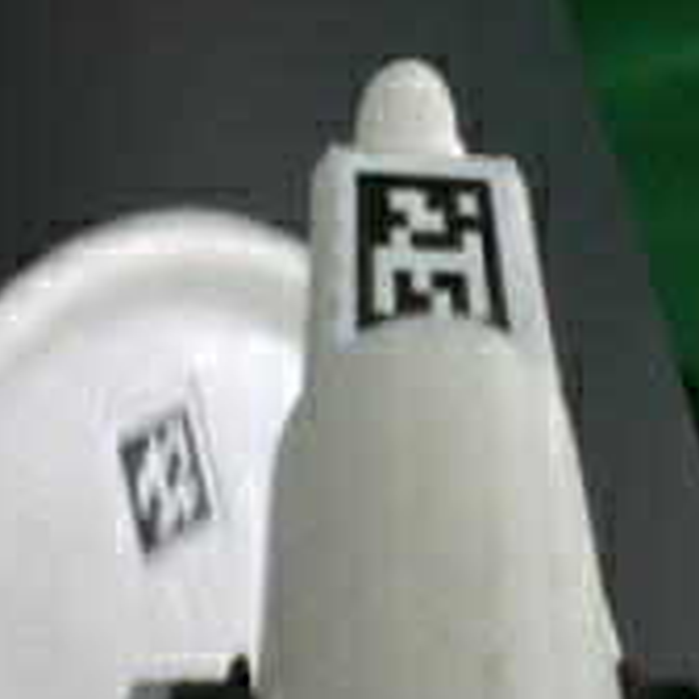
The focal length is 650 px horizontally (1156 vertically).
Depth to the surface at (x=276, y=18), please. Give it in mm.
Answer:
~243mm
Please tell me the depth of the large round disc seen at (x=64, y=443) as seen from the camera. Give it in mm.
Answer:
~167mm
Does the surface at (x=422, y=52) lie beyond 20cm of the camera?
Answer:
yes
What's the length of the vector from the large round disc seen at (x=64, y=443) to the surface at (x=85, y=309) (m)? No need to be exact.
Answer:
~0.02m
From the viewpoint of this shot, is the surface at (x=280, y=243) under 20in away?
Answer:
yes
